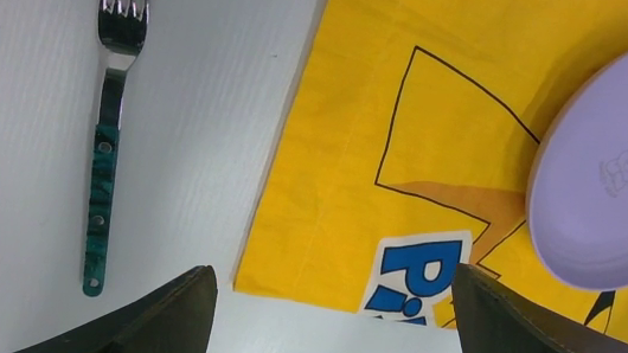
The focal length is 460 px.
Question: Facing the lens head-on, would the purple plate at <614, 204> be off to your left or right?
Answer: left

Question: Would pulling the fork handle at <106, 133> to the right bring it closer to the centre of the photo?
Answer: yes

